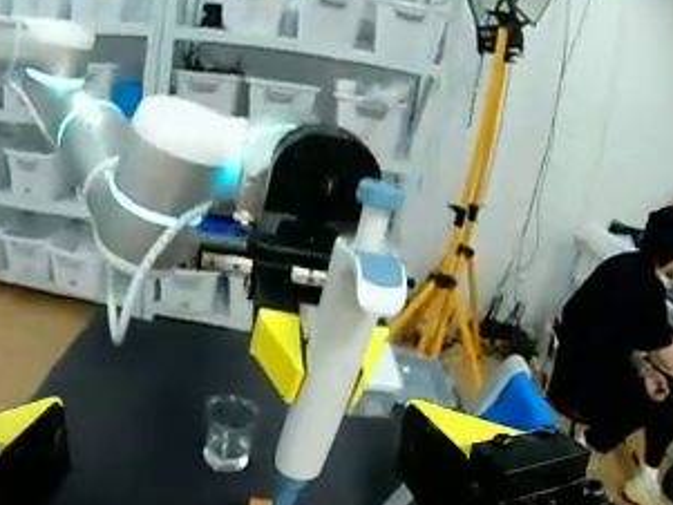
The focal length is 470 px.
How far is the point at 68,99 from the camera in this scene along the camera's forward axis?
0.54m

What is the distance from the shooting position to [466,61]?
89.74 inches

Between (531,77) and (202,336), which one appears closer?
(202,336)

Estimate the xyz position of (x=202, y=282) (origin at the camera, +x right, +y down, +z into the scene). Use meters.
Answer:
(-0.603, 0.138, 2.071)

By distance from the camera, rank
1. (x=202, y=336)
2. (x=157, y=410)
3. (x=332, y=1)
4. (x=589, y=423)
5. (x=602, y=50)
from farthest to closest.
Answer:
(x=602, y=50)
(x=332, y=1)
(x=589, y=423)
(x=202, y=336)
(x=157, y=410)

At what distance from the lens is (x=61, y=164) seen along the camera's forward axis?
187.7 cm

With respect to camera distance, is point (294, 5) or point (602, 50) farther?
point (602, 50)

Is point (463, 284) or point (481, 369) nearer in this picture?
point (481, 369)

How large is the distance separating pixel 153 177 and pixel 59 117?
10.58 inches

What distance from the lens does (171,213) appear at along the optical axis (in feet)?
1.33

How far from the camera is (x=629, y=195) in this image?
2.64m

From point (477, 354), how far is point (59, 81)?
2441mm

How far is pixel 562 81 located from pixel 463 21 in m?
0.68

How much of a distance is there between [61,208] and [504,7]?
208.4 centimetres

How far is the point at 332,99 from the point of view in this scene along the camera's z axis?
84.04 inches

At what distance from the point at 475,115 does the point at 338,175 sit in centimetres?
233.4

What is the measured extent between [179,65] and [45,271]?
46.37 inches

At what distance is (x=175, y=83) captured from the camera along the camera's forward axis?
1817mm

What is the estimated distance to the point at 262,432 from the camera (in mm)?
638

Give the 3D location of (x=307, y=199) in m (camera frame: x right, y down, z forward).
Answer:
(-0.017, -0.031, 0.274)

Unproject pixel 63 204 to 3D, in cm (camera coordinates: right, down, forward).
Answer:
(-124.5, -22.2, 190.5)

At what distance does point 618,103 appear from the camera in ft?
7.98

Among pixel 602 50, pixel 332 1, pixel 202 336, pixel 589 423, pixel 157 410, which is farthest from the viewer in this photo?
pixel 602 50
